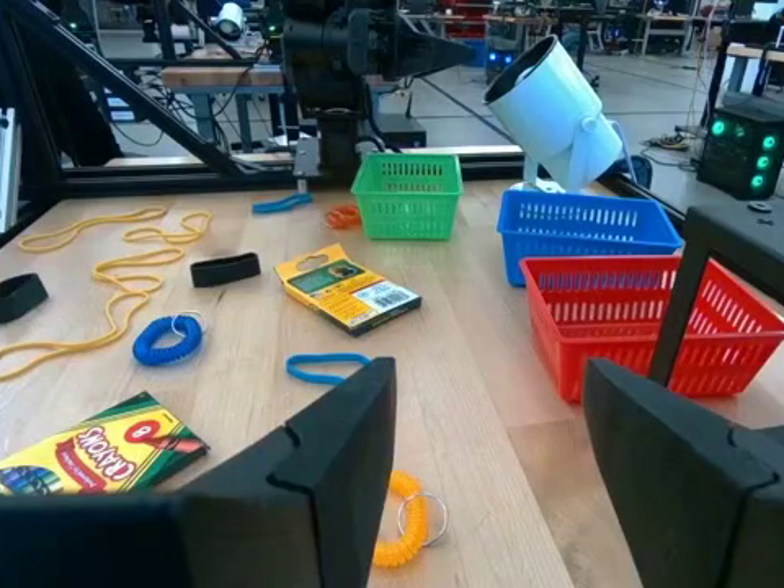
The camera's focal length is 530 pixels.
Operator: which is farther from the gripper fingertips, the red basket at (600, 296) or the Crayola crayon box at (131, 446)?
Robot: the red basket
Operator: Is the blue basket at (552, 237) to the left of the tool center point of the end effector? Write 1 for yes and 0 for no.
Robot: 0
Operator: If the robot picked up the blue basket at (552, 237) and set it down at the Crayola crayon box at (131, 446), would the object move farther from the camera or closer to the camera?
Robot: closer
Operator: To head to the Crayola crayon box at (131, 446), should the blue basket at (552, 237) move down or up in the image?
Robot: down
